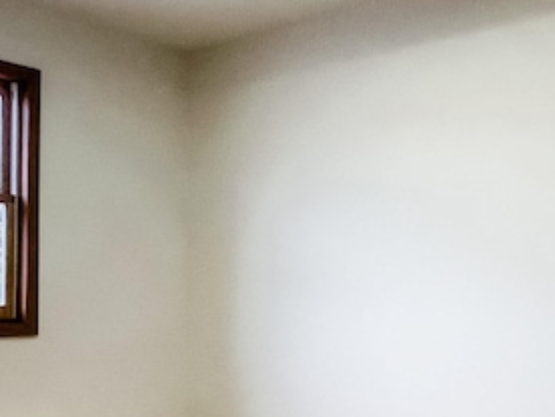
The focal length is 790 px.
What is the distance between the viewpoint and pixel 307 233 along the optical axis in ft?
13.1

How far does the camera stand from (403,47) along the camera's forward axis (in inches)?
146

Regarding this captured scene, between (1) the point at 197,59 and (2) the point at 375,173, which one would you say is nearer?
(2) the point at 375,173

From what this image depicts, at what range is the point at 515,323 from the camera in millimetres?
3186

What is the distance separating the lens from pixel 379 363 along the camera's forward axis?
364 cm

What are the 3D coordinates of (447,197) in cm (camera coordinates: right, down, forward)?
(75, -5, 346)

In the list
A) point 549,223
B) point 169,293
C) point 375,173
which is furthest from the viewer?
point 169,293

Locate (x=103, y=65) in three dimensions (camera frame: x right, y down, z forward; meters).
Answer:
(-0.89, -0.73, 4.24)

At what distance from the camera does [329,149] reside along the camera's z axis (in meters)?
3.96

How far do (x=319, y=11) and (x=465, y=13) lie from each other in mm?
802

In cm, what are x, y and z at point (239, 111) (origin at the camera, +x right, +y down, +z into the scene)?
(-20, -52, 440)

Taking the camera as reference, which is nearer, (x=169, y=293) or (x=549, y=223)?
(x=549, y=223)

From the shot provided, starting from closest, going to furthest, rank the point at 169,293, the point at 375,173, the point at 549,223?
the point at 549,223 < the point at 375,173 < the point at 169,293

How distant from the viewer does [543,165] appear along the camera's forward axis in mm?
3184

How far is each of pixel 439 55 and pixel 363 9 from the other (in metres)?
0.52

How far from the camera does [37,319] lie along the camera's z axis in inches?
150

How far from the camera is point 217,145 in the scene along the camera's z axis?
449 centimetres

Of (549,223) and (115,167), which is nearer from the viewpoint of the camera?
(549,223)

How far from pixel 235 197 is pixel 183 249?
0.46m

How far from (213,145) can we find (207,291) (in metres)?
0.82

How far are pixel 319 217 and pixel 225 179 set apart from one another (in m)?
0.71

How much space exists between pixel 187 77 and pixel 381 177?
1.51 m

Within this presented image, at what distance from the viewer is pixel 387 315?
3.63 metres
